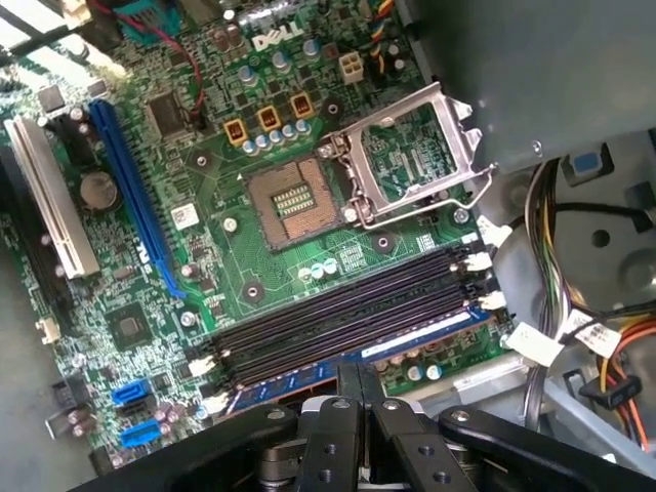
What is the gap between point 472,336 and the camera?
0.219 meters

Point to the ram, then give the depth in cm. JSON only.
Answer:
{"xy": [436, 334], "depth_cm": 18.5}

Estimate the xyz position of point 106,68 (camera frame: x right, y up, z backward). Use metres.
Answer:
(-0.120, 0.098, -0.216)

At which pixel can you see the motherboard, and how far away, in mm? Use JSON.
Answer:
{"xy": [257, 278], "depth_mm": 220}

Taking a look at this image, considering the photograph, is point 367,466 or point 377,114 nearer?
point 367,466

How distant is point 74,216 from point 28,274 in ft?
0.148

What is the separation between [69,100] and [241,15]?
104 millimetres

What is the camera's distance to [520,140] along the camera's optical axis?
0.157 m

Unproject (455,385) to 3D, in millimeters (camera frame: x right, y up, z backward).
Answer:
(72, -77, -228)

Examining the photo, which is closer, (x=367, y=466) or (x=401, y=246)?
(x=367, y=466)

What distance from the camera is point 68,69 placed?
0.711 feet

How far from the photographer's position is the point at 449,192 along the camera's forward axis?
0.699 ft

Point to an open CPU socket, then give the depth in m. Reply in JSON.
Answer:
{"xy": [298, 200], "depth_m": 0.216}

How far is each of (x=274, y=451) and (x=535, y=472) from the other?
2.37 inches

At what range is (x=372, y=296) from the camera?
0.213m

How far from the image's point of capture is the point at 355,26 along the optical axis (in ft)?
0.686

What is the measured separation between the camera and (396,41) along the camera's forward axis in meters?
0.210

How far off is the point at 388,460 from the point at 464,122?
5.98 inches

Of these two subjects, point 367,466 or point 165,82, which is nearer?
point 367,466

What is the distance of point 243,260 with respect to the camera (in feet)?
0.721
